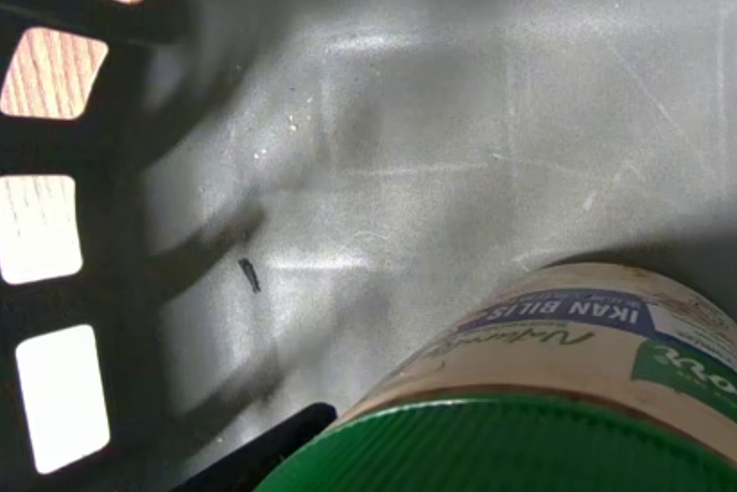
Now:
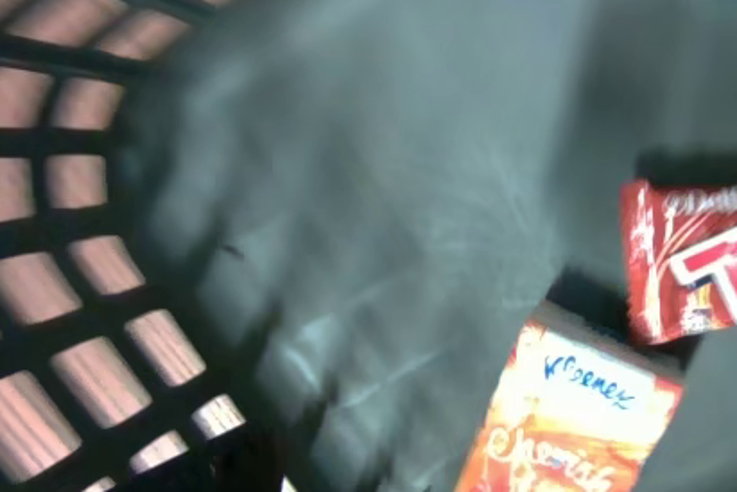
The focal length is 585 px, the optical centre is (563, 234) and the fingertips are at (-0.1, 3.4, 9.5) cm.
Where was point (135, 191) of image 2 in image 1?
[147, 114]
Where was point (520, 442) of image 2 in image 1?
out of view
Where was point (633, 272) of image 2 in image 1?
out of view
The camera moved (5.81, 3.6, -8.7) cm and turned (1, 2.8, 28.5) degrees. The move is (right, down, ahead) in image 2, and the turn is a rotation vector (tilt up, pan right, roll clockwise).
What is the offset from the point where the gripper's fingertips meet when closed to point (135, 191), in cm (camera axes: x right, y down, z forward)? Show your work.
Same point in image 1: (147, 114)
Lens distortion: small
With the camera's turn undone = (147, 114) rotated by (-1, -2.8, -28.5) degrees = (99, 348)
Disparity in y = 348 − 191 = 157 px
Pixels from centre = 348 − 234 = 114 px
Depth = (focal length × move down − pixels from centre × move ahead) ÷ disparity = (585 × 3.6 − 114 × (-8.7)) ÷ 157 = (2106 − (-991.8)) ÷ 157 = 3097.8 ÷ 157 = 19.7 cm
Right of the camera ≈ -14.6 cm
Down from the camera ≈ -1.5 cm
Offset = (right, down, depth) − fingertips = (-14.6, -1.5, 19.7) − (-0.1, 3.4, 9.5) = (-14.5, -4.9, 10.2) cm
Between the fingers? no
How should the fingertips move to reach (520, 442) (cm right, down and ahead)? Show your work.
Same point in image 1: out of view, so can't triangulate
Depth by eye ≈ 18.2 cm
Right of the camera = (x − centre x) × depth ÷ focal length = (520 − 563) × 18.2 ÷ 585 = -1.3 cm
Down from the camera = (y − centre y) × depth ÷ focal length = (442 − 234) × 18.2 ÷ 585 = 6.5 cm
Offset = (right, down, depth) − fingertips = (-1.3, 6.5, 18.2) − (-0.1, 3.4, 9.5) = (-1.2, 3.1, 8.7) cm
Between the fingers? no
